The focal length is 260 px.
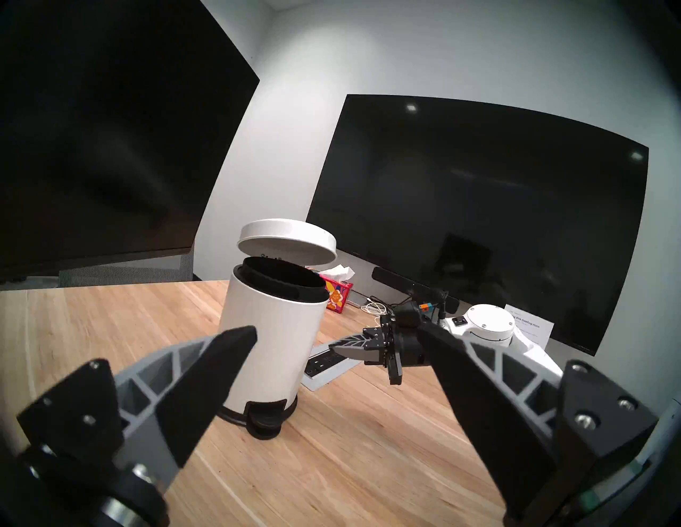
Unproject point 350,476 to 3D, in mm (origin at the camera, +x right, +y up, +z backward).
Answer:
(19, -335, -363)

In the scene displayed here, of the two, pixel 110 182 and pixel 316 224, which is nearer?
pixel 110 182

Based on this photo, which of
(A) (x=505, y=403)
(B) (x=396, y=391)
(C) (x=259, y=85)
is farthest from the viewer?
(C) (x=259, y=85)

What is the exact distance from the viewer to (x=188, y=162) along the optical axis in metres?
0.367

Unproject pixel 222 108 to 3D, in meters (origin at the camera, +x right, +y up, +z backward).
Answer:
(-0.182, 0.242, -0.377)

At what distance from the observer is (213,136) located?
390 millimetres

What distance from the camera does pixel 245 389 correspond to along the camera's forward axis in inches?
15.28

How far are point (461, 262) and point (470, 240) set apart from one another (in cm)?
10.9

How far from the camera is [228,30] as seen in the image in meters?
2.018

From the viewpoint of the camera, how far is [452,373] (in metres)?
0.084

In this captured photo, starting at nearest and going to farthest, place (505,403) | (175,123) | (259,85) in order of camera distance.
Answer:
(505,403), (175,123), (259,85)

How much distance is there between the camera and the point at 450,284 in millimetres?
1212

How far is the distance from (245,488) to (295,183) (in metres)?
1.907

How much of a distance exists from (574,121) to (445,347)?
1470 mm

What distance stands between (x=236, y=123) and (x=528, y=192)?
1182 mm

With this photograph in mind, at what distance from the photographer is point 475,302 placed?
3.780 ft

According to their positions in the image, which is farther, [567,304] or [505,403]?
[567,304]

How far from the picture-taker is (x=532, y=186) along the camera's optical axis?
1029mm

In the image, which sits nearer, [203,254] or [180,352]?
[180,352]

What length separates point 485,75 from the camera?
1.249 metres

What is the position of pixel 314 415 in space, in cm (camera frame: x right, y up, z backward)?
(-4.6, -29.6, -47.5)

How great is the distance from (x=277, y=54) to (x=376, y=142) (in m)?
1.658

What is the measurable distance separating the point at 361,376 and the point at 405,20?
86.35 inches
